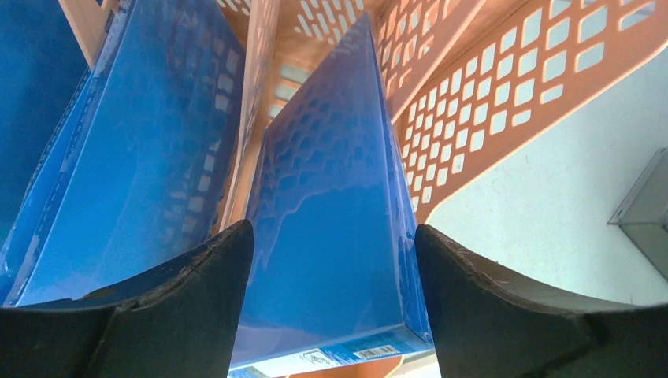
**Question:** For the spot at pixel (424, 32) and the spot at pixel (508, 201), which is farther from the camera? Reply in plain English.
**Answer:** The spot at pixel (508, 201), I'd say.

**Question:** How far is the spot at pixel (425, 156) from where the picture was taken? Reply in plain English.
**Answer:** 316 mm or so.

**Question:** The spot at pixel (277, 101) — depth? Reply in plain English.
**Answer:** Roughly 356 mm.

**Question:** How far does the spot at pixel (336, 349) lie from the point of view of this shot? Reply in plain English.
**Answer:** About 132 mm from the camera.

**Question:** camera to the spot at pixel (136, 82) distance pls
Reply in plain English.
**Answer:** That's 192 mm.

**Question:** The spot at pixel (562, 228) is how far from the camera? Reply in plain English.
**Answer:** It's 442 mm away.

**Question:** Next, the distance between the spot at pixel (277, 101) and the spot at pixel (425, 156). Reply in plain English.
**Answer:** Roughly 162 mm.

